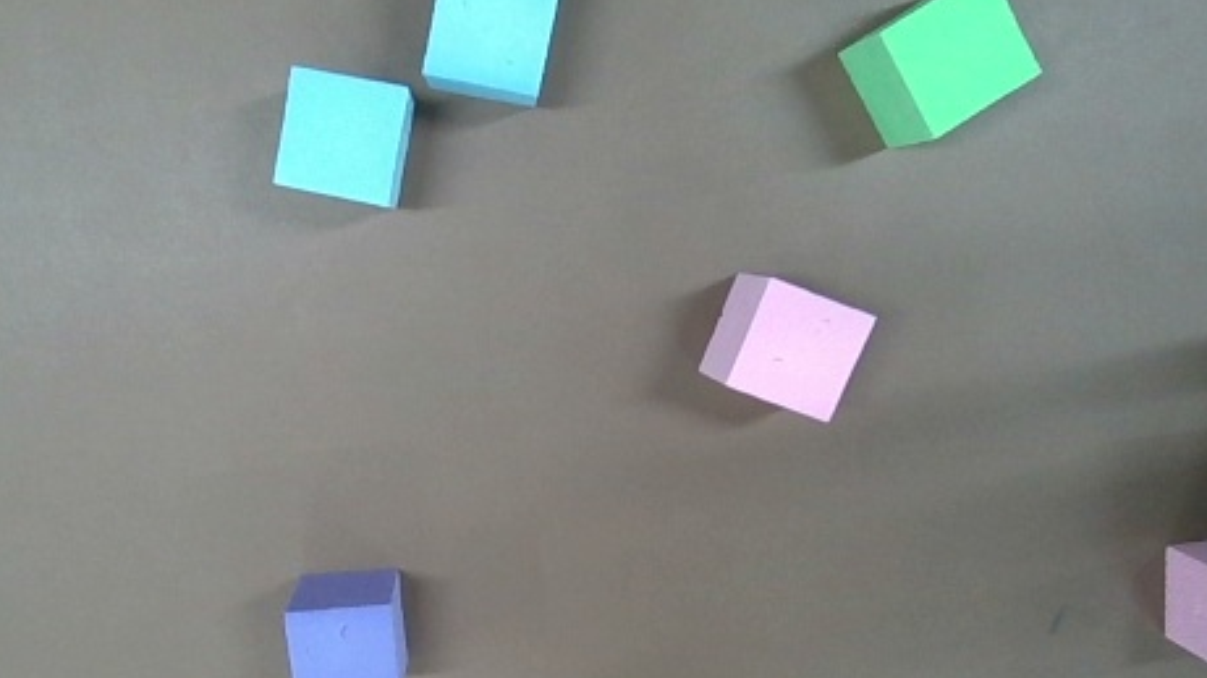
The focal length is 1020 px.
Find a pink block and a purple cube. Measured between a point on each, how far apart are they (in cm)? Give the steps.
Pink block: pixel (786, 344), depth ≈ 52.4 cm
Purple cube: pixel (344, 624), depth ≈ 56.5 cm
Offset in the image plane ≈ 27.8 cm
Depth offset = 56.5 - 52.4 = 4.1 cm
Straight-line distance = √(offset in the image plane² + depth offset²) = √(27.8² + 4.1²) = 28.1 cm
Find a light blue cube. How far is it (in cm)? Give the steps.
Position in the image: (496, 3)
Edges: (432, 15), (550, 38)
Span in the image = √((550 - 432)² + (38 - 15)²) = 120 px
Physical span ≈ 5.9 cm
Distance from the camera = focal length × physical span / span in the image = 1020 × 5.9 / 120 = 50.1 cm
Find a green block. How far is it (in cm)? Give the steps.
Position in the image: (951, 56)
Edges: (912, 11), (973, 115)
Span in the image = √((973 - 912)² + (115 - 11)²) = 121 px
Physical span ≈ 5.9 cm
Distance from the camera = focal length × physical span / span in the image = 1020 × 5.9 / 121 = 49.7 cm
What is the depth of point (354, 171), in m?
0.512
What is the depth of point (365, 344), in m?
0.592
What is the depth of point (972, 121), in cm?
56.1
